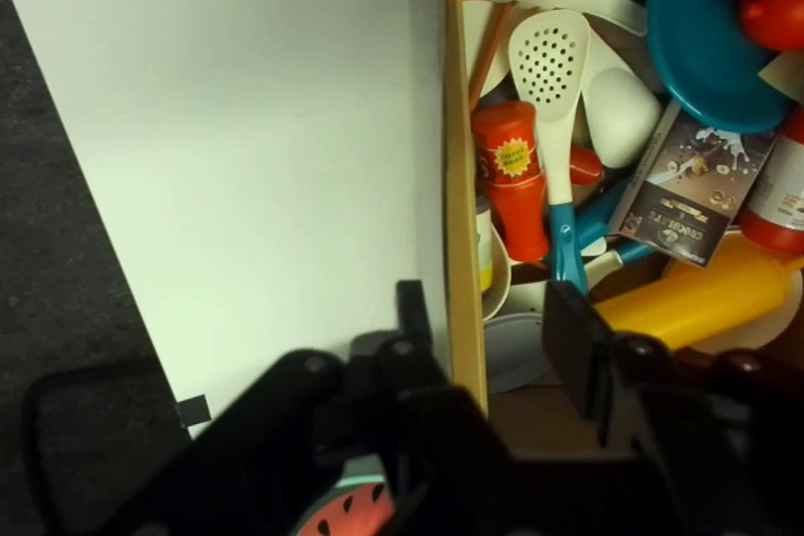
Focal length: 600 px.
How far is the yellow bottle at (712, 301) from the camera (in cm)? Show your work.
Real size ≈ 3.5 cm
Edge pixels: (694, 267), (727, 329)
Size in the image = sqrt((727 - 694)^2 + (329 - 267)^2) = 70 px
Depth = focal length * real size / size in the image = 600 * 3.5 / 70 = 30.0 cm
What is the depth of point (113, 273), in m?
1.136
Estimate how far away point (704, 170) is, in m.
0.284
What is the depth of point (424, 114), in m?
0.320
